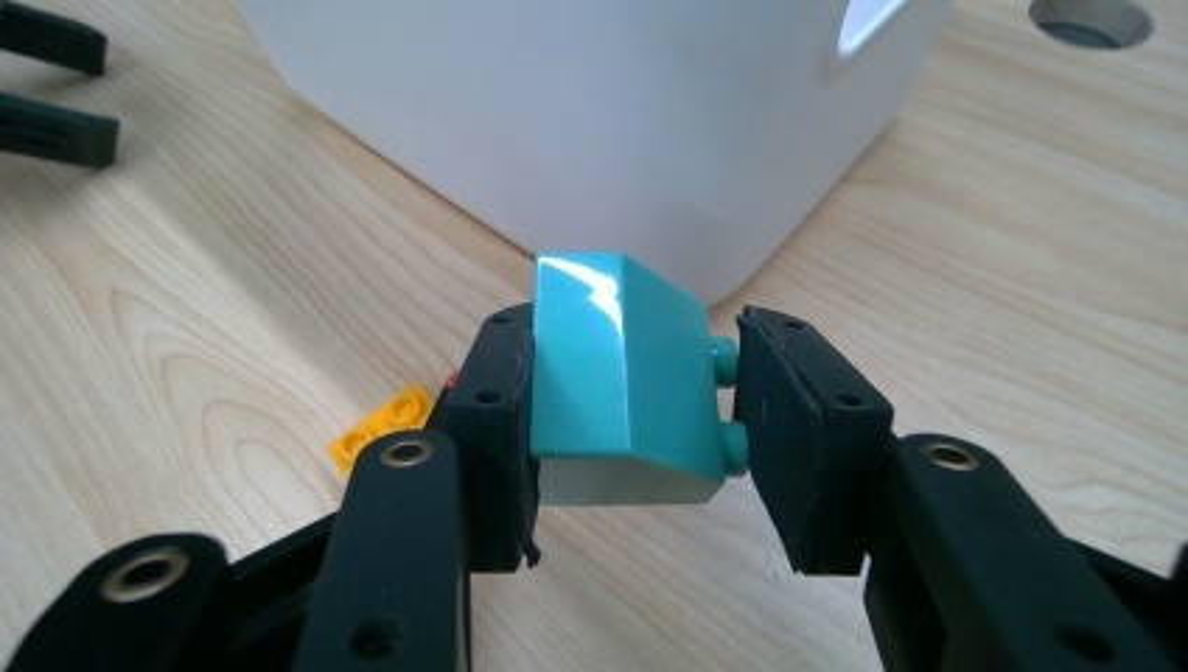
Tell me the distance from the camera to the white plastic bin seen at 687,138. Roughly 5.1 inches from the viewpoint.
